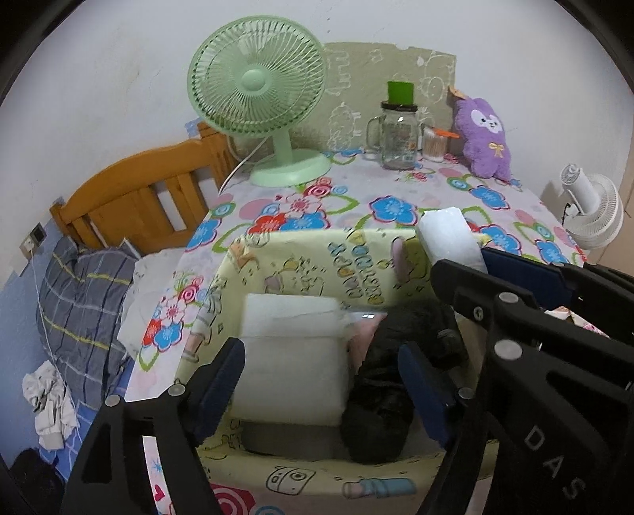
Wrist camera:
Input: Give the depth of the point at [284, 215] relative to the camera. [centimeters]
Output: 37 centimeters
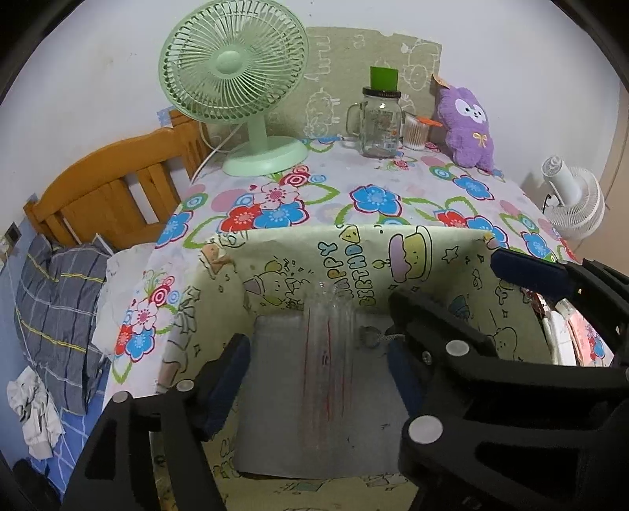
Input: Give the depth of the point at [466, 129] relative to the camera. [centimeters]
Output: 38 centimeters
